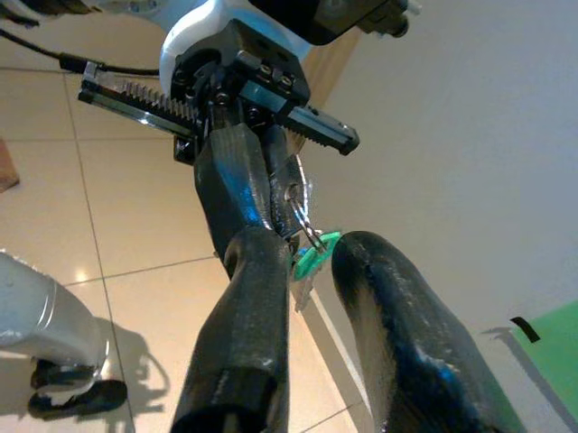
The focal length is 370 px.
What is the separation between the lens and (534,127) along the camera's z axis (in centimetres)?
53.5

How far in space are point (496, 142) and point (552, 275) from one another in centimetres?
21.6

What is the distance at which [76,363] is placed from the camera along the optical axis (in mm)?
525

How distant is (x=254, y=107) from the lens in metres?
0.15

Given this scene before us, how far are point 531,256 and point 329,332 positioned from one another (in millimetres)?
580

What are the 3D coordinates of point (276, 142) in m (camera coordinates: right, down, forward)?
(-0.004, -0.028, 0.150)

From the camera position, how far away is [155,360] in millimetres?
856

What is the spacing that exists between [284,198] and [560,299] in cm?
57.6

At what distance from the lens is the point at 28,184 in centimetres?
103.1

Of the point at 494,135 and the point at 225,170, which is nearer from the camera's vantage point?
the point at 225,170

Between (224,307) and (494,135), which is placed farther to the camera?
(494,135)

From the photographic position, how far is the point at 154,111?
5.51 inches

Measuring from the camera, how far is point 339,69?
88.1 centimetres

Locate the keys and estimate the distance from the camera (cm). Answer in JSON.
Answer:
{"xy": [312, 255], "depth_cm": 11.4}

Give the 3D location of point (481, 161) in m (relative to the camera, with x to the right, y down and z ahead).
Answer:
(0.322, -0.084, 0.608)

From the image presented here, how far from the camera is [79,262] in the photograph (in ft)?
3.10

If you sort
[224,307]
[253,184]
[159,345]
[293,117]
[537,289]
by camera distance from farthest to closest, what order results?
[159,345]
[537,289]
[293,117]
[253,184]
[224,307]

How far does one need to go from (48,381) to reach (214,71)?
0.57 m
